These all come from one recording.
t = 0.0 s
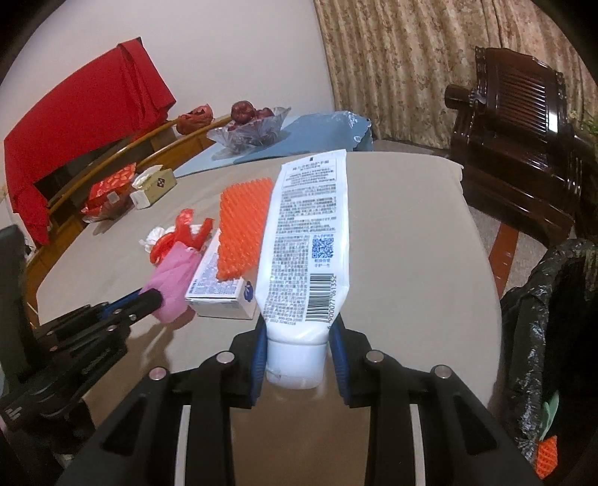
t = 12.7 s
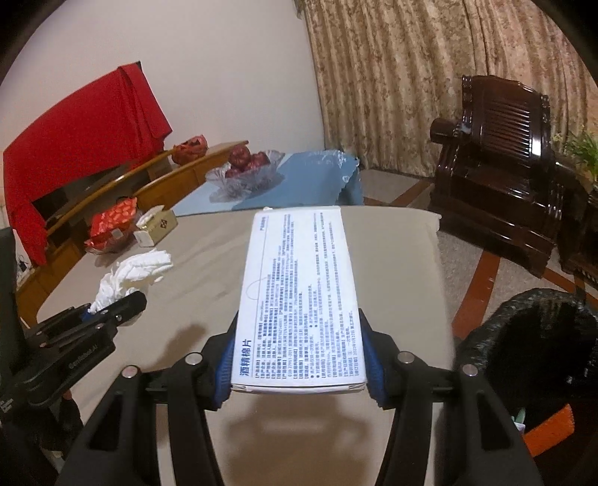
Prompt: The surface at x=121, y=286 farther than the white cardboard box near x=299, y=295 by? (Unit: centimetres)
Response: 4.6

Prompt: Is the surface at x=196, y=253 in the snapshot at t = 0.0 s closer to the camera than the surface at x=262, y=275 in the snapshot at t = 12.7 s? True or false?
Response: False

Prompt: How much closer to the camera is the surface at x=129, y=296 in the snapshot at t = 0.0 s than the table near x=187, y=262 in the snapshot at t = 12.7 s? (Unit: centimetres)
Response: 28.8

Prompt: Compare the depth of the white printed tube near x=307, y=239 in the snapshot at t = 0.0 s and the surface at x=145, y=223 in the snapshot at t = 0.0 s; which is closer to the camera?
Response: white printed tube near x=307, y=239 in the snapshot at t = 0.0 s

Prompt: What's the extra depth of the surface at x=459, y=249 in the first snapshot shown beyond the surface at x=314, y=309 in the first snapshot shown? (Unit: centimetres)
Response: 8.8

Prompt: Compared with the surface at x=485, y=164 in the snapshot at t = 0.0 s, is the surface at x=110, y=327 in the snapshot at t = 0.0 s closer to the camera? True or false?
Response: True

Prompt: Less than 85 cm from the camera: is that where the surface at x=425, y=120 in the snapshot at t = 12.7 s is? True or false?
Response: False

